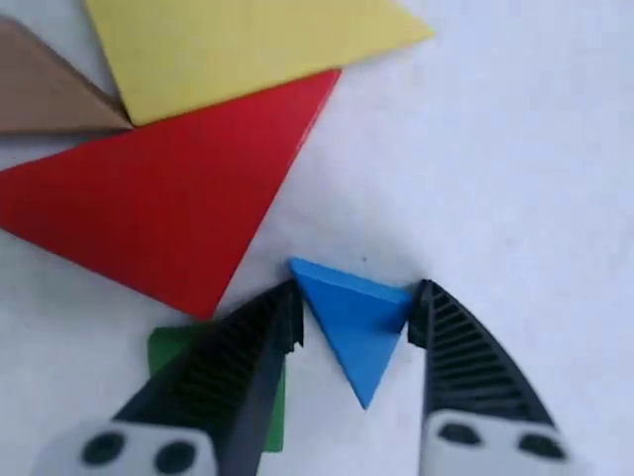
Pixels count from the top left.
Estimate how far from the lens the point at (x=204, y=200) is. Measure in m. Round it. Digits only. 0.10
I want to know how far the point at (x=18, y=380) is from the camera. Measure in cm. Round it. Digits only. 12
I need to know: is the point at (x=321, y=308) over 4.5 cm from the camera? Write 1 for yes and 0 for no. 1
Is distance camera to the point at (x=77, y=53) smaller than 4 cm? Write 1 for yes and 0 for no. 0
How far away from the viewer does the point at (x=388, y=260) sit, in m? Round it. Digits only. 0.11
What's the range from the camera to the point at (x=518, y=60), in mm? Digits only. 100
